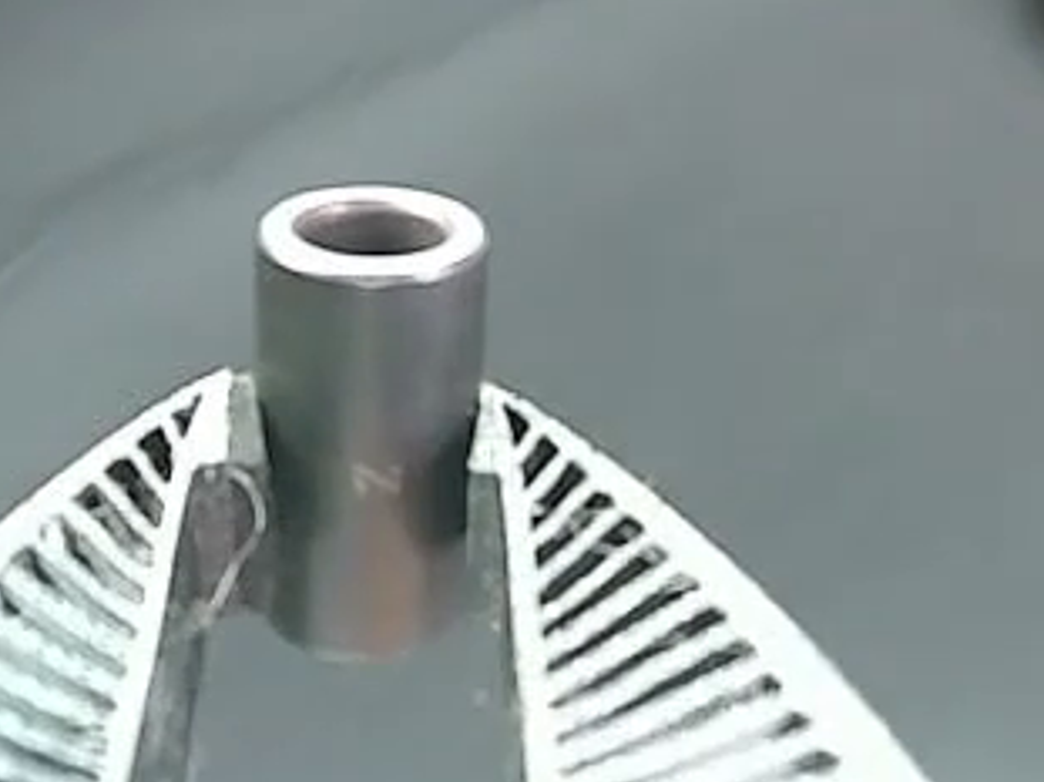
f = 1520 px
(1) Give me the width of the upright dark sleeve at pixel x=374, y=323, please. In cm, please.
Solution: The upright dark sleeve at pixel x=374, y=323 is approximately 1.8cm in width.
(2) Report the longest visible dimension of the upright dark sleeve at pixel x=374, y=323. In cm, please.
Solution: From one end to the other, the upright dark sleeve at pixel x=374, y=323 is roughly 4.1cm.
